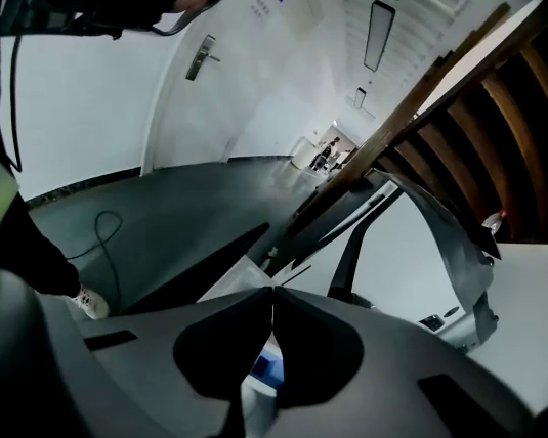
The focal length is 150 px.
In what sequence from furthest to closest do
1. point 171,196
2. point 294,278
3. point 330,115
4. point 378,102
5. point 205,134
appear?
point 330,115 > point 378,102 > point 205,134 > point 171,196 > point 294,278

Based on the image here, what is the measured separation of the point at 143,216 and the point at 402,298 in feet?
4.277

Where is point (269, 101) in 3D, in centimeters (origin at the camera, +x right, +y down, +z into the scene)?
(-5.3, -146.5, 164.7)

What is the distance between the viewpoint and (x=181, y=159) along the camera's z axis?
1329 mm

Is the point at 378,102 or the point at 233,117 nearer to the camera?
the point at 233,117

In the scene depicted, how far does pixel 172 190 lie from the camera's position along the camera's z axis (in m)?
1.130

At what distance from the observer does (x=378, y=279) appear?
0.348 metres

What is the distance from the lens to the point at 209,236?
1072 millimetres

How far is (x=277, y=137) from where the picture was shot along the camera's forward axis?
97.56 inches

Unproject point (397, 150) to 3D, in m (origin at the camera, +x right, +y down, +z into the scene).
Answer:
(1.017, -0.549, 1.000)

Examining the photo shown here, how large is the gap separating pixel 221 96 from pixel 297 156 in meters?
3.007

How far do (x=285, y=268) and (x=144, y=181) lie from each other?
1.241m

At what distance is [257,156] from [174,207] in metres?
1.797

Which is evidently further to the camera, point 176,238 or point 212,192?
point 212,192

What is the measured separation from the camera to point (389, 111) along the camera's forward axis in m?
2.599

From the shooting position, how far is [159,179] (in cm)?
111.4

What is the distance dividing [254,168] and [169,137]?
1.365m

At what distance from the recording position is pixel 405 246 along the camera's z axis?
0.321 meters

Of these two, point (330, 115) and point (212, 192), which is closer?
point (212, 192)

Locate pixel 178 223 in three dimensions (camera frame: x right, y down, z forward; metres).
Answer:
(-0.664, 0.036, 0.982)

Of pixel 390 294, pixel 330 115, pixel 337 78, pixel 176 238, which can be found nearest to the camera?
pixel 390 294

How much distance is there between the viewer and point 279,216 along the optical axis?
5.805ft

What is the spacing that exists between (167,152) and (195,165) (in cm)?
41.6
